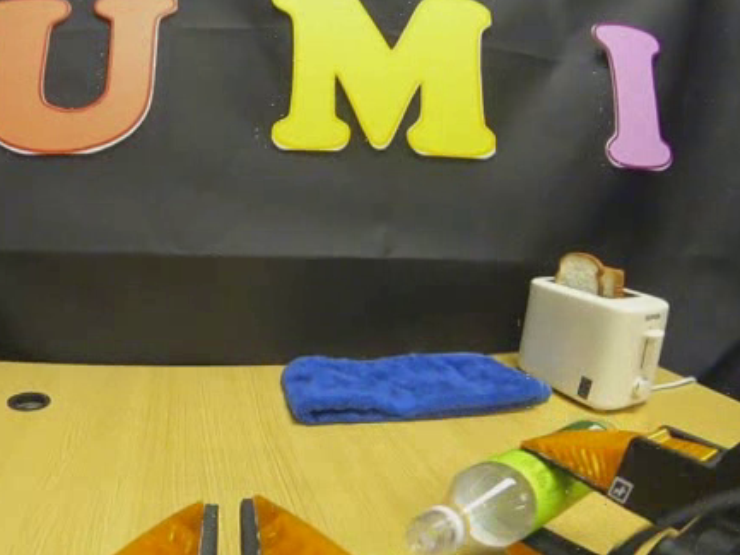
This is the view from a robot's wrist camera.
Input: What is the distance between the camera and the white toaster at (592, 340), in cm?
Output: 63.4 centimeters
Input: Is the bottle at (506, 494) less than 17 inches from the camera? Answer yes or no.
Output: Yes
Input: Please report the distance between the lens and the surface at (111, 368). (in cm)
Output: 67.2 centimeters
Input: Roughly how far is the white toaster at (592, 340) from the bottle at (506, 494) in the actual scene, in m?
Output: 0.431 meters
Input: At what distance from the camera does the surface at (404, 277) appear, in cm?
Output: 76.1 centimeters
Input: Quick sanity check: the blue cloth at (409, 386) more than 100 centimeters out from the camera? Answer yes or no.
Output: No
